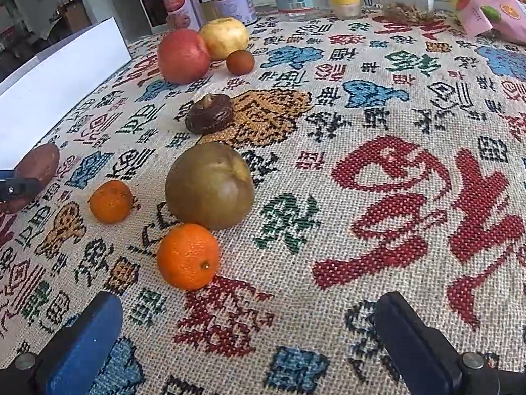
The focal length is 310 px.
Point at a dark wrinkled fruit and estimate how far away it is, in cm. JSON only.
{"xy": [210, 114], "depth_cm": 24.0}
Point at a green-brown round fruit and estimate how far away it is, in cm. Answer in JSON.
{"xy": [210, 185], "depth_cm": 15.1}
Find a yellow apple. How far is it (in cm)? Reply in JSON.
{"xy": [226, 37], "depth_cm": 34.4}
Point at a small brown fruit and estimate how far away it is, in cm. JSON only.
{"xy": [240, 61], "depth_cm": 31.0}
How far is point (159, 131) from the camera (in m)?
0.279
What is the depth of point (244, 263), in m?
0.159
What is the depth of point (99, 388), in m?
0.126
